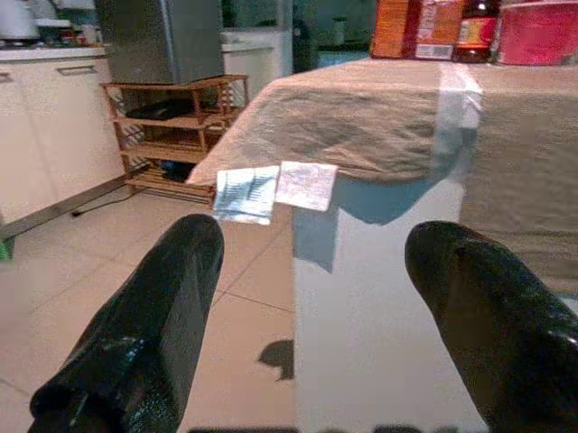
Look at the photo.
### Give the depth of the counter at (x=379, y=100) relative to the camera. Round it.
About 0.33 meters

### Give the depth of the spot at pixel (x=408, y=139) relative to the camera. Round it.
About 0.33 meters

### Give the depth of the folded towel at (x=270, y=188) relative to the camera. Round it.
About 0.42 meters

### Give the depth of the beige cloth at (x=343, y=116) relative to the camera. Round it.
About 0.36 meters

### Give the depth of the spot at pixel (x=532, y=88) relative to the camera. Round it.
About 0.29 meters

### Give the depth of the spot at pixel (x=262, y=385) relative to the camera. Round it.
About 0.90 meters

